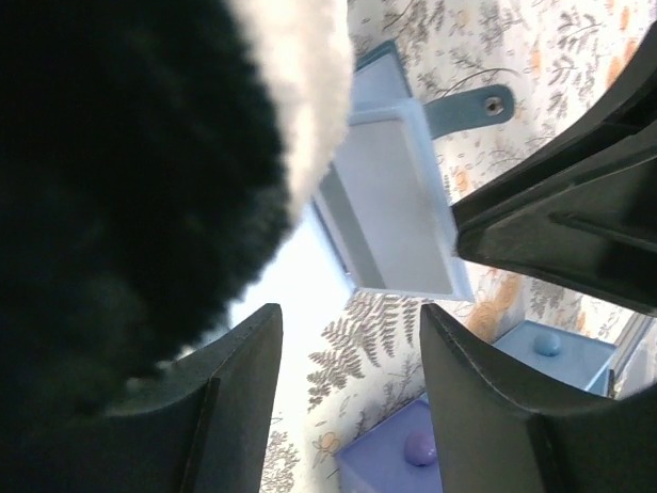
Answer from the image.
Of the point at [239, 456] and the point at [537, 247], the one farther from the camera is the point at [537, 247].
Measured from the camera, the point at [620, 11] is 39.9 cm away.
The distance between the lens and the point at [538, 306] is 40.5 cm.
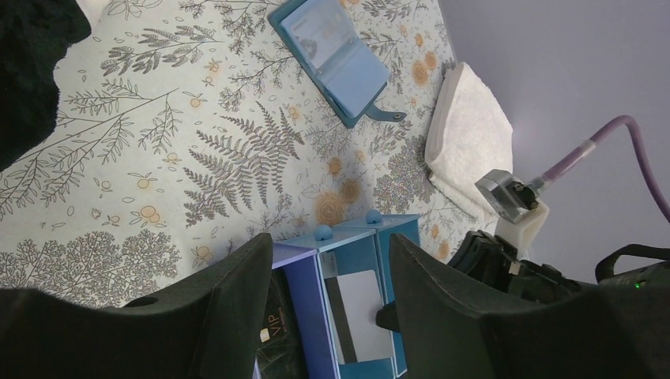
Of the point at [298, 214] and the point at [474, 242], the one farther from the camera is the point at [298, 214].
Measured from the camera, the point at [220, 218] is 32.9 cm away.
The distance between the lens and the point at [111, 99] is 27.6 cm.
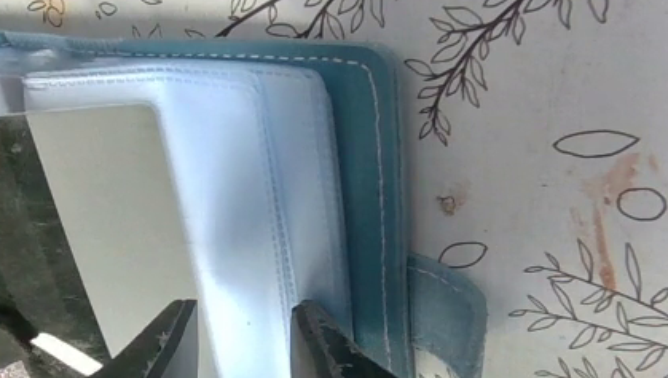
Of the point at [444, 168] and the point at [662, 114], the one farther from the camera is the point at [444, 168].
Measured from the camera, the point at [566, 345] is 12.5 cm away.
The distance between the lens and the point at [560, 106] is 10.8 cm.
